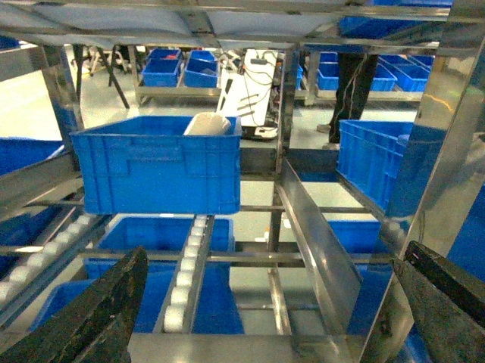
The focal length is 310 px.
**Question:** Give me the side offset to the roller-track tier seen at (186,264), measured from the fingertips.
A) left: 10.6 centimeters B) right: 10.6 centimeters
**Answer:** A

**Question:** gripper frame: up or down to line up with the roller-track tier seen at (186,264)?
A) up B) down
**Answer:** B

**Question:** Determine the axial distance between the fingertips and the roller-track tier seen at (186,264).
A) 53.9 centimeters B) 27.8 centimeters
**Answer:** B

